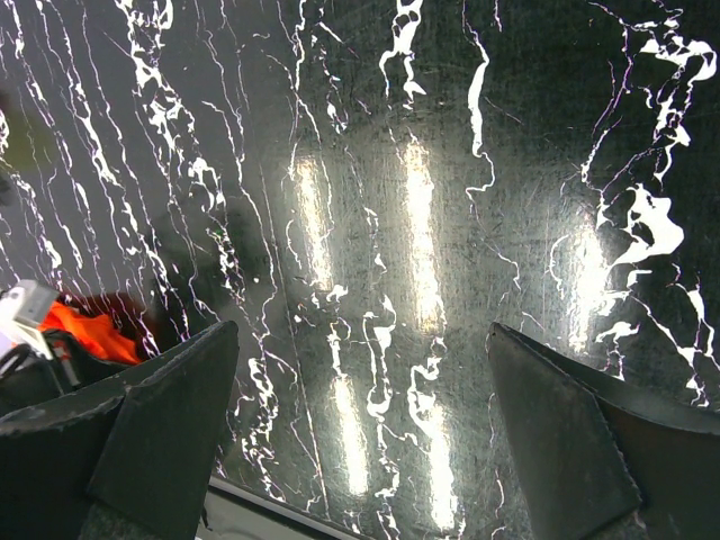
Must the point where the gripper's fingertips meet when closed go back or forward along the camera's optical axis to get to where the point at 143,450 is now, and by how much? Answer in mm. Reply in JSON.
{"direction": "back", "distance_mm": 62}

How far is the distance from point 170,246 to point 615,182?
36.7cm

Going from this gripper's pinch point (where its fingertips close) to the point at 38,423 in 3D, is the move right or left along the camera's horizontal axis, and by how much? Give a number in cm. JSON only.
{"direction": "left", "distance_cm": 4.9}

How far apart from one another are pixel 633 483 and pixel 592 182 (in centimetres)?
19.6

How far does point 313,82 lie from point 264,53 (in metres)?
0.041

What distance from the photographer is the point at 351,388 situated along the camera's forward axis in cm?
37.7

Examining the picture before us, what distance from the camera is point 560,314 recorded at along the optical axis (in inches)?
10.46

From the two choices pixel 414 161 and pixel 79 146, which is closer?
pixel 414 161

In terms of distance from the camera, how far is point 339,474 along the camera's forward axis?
437 millimetres

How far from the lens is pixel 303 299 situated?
1.186 feet

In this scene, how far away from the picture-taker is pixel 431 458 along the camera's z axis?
1.202 ft

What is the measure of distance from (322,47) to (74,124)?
0.284 metres

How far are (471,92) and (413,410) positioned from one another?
0.238m

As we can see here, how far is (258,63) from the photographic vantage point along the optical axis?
293 mm

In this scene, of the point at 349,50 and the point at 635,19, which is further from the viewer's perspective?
the point at 349,50

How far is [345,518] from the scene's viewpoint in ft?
1.520

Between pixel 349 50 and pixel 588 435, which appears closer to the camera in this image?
pixel 588 435

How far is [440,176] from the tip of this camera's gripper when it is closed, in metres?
0.149

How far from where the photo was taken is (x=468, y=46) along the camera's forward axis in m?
0.231

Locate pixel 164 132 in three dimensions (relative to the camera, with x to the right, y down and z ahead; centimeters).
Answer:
(-16.4, -11.7, 35.8)

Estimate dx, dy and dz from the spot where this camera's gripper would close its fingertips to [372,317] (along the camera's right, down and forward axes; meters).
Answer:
(0.008, 0.013, 0.186)

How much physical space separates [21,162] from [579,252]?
1.841 ft

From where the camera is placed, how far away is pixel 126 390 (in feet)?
0.290

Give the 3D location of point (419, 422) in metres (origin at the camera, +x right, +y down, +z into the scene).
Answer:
(0.044, 0.120, 0.357)

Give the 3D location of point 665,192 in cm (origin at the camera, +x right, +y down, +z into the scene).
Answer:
(14.9, -4.1, 21.6)

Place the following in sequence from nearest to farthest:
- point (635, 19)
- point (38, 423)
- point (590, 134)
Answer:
point (38, 423)
point (635, 19)
point (590, 134)

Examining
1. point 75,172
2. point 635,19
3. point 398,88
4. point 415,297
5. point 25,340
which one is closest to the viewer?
point 635,19
